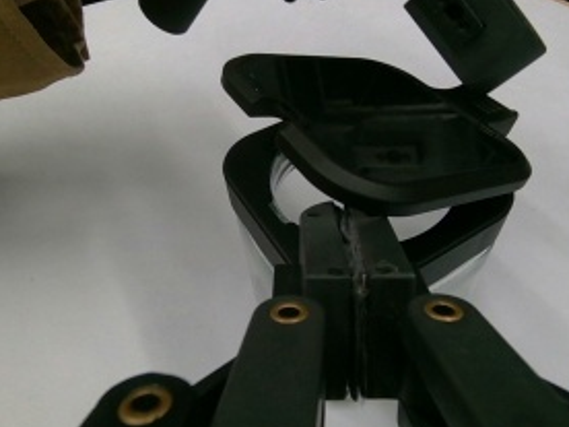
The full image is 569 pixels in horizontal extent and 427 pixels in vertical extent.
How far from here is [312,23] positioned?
37.8cm

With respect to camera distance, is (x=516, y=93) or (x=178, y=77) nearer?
(x=516, y=93)

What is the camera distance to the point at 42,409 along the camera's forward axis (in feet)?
0.588

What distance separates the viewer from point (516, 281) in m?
0.199

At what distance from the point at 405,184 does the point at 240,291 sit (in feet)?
0.369

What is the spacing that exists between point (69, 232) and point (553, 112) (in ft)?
0.977

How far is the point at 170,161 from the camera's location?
0.272 m

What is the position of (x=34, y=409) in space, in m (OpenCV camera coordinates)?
(-0.098, 0.077, 0.179)

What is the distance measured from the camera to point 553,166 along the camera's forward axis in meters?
0.246

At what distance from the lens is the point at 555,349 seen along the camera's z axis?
178 millimetres

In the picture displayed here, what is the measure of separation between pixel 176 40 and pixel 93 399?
288 mm

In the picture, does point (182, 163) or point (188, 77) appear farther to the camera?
point (188, 77)

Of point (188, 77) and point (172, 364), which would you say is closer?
point (172, 364)

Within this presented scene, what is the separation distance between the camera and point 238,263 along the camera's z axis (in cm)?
21.8

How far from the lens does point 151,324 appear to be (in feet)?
0.656

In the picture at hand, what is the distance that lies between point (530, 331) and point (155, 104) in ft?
0.862

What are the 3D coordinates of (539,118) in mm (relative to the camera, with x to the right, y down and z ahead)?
(161, -60, 275)

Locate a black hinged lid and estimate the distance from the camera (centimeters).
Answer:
(382, 141), 14.8 centimeters
